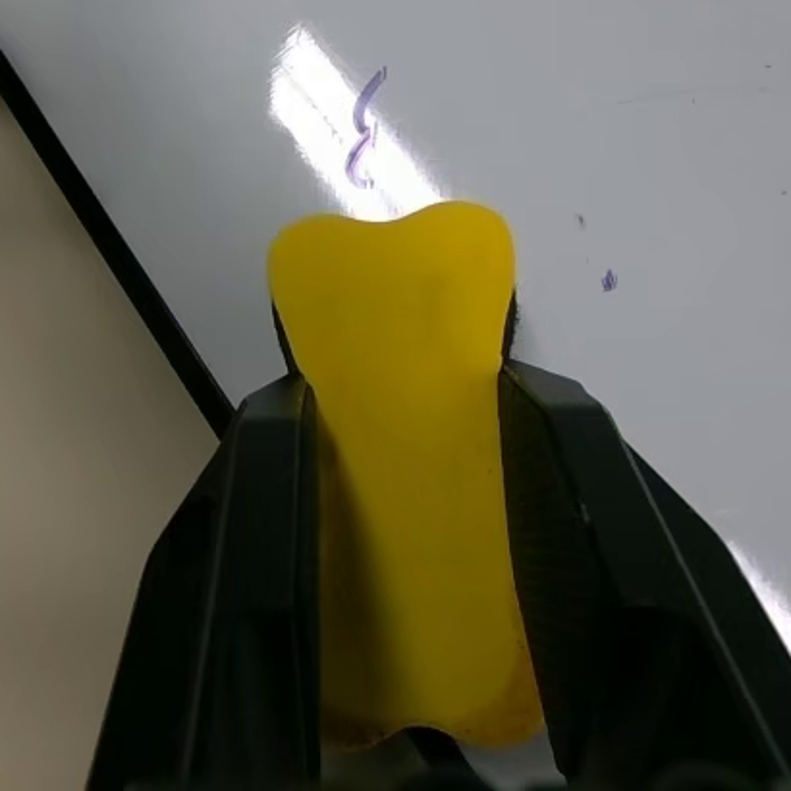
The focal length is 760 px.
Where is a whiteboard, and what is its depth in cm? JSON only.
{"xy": [651, 97], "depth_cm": 12.1}
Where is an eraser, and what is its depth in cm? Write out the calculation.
Location: (408, 444)
Edge pixels: (388, 220), (420, 724)
Size in the image = sqrt((420 - 388)^2 + (724 - 220)^2) = 505 px
Actual size: about 6.2 cm
Depth = focal length * actual size / size in the image = 760 * 6.2 / 505 = 9.3 cm
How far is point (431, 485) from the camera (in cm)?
9.2
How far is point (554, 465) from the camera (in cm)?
7.3
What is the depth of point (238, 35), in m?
0.138
